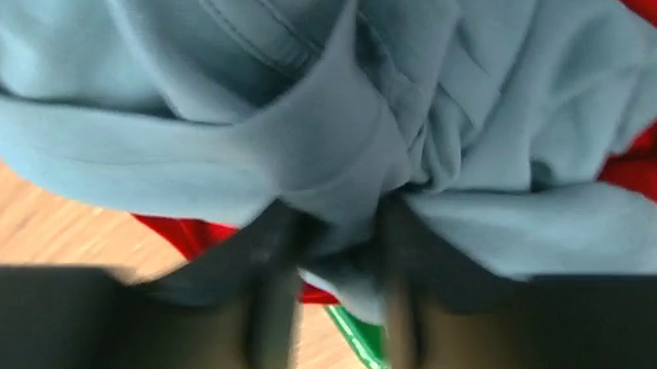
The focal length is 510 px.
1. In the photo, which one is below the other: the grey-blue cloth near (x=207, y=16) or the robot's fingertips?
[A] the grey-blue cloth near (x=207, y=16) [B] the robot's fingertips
B
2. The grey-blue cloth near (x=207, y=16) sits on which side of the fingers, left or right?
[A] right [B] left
B
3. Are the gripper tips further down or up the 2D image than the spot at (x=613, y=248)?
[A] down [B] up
B
